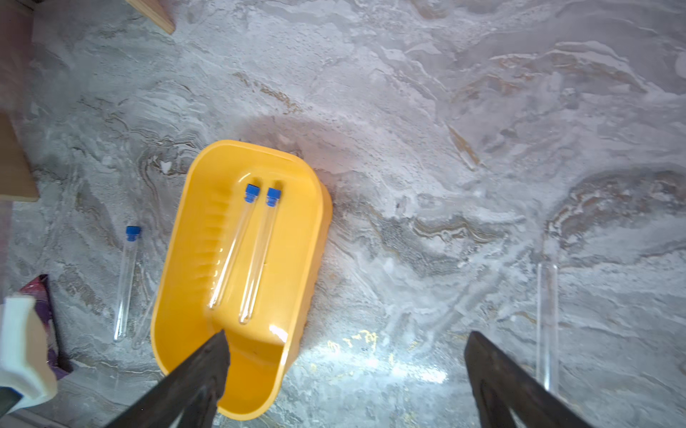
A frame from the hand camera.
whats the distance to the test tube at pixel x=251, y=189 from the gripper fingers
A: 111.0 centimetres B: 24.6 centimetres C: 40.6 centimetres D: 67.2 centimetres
B: 24.6 centimetres

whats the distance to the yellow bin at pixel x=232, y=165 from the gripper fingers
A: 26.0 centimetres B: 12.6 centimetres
A: 26.0 centimetres

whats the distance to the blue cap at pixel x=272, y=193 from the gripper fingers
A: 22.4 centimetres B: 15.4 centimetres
A: 22.4 centimetres

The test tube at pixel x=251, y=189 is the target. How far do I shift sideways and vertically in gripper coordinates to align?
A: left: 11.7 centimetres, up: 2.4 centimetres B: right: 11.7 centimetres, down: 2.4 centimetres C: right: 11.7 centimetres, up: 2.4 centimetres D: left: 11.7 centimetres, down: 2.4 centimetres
D: left: 11.7 centimetres, down: 2.4 centimetres

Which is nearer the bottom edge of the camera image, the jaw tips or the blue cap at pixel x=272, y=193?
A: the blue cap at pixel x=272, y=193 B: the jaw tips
B: the jaw tips

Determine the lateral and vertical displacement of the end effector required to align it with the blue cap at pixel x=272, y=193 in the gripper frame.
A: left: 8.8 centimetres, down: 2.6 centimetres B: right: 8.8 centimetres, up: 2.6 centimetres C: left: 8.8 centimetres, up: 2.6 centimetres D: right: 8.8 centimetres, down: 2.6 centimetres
A: left: 8.8 centimetres, down: 2.6 centimetres

